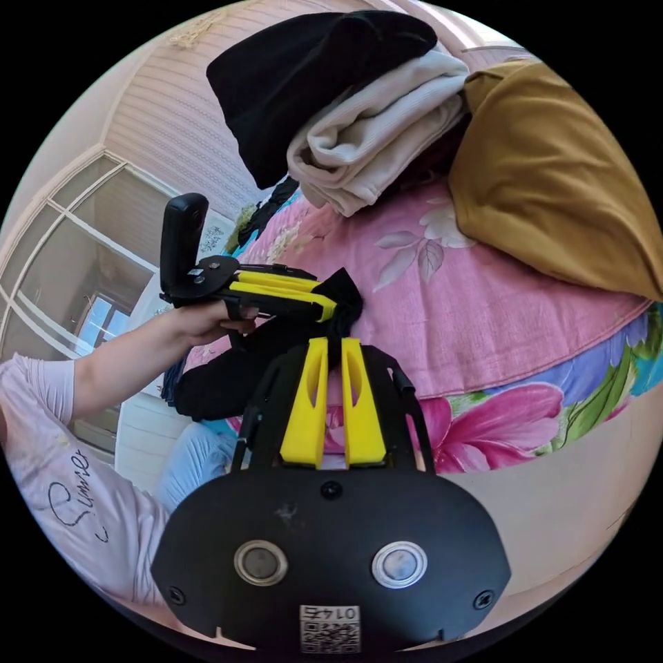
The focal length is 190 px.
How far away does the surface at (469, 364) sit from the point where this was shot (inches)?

approximately 5.2 inches

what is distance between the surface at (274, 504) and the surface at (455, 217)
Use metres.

approximately 0.286 metres

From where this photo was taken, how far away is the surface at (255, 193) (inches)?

approximately 60.3 inches

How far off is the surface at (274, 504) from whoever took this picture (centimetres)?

approximately 3.9 centimetres

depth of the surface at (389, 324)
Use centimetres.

approximately 18.6 centimetres

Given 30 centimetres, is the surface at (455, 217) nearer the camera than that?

yes

